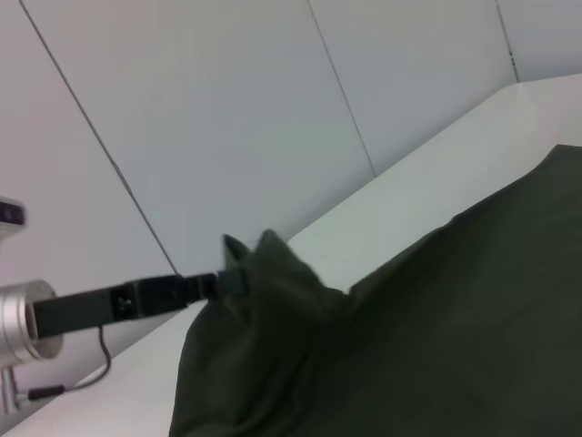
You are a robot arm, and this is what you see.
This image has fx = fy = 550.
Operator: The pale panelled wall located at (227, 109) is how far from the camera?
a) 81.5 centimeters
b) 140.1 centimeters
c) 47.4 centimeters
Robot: a
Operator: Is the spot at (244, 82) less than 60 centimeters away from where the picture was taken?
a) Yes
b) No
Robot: b
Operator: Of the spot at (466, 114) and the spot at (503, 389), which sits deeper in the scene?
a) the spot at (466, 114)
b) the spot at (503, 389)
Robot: a
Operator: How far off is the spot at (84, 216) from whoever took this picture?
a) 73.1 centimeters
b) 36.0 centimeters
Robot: a
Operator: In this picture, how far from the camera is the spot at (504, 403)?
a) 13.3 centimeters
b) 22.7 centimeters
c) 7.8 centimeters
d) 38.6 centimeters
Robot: d
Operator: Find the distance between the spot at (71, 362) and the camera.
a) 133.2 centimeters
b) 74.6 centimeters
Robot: b
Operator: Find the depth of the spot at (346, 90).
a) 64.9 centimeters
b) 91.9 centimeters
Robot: b
